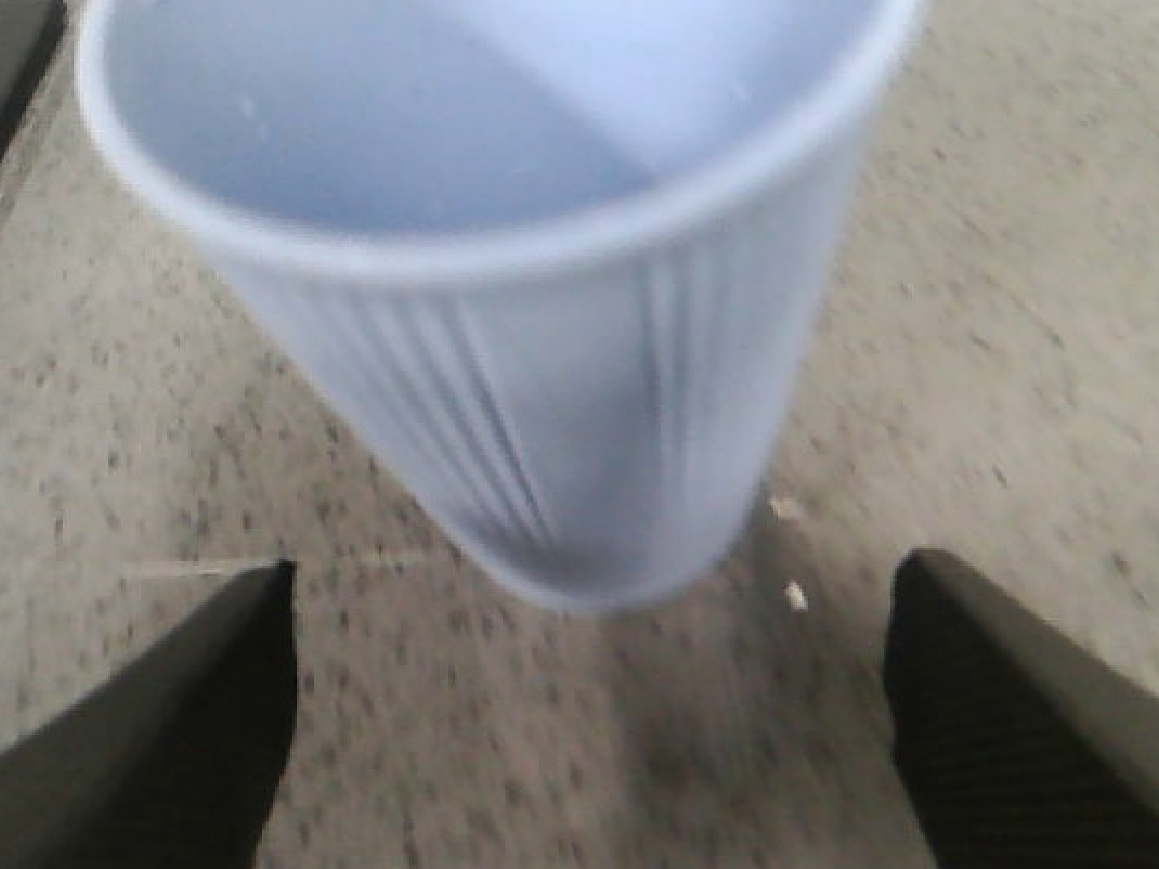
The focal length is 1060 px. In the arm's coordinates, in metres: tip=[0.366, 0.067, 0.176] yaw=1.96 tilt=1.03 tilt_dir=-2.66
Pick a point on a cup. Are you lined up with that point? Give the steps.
Cup: at (501, 122)
Where the gripper would land, going straight down: (667, 797)
Error right in the picture ≈ -0.014 m
Error up in the picture ≈ 0.091 m
Picture right, in the arm's axes = (cos(yaw), sin(yaw)) = (cos(1.96), sin(1.96)) = (-0.379, 0.925)
Picture up, in the arm's axes = (-sin(yaw), cos(yaw)) = (-0.925, -0.379)
Move = error right × picture right + error up × picture up = -0.014 × (-0.379, 0.925) + 0.091 × (-0.925, -0.379) = (-0.079, -0.047) m
Target = tip + move = (0.366, 0.067) + (-0.079, -0.047) = (0.287, 0.020) m
Length of the move = √((-0.079)² + (-0.047)²) = 0.092 m
Lined up (within 0.02 m)? 0.092 ≥ 0.02, so no
